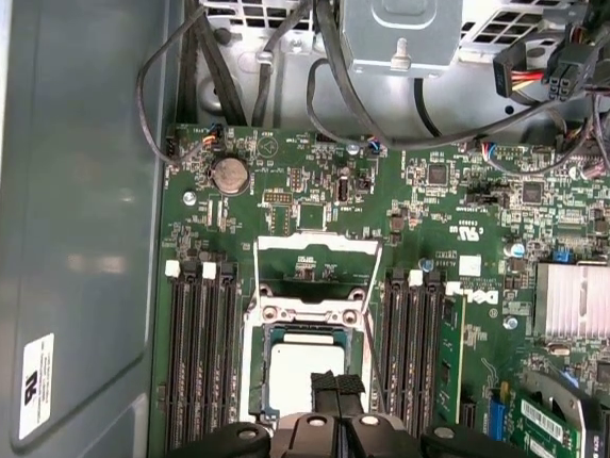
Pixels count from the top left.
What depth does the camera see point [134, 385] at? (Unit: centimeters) It's 22.7 centimeters away.
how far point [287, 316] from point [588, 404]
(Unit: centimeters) Estimated: 15.2 centimeters.
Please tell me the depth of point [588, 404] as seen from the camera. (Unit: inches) Roughly 7.3 inches from the viewpoint.
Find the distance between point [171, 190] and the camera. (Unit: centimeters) That's 24.9 centimeters.
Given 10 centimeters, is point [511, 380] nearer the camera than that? No.
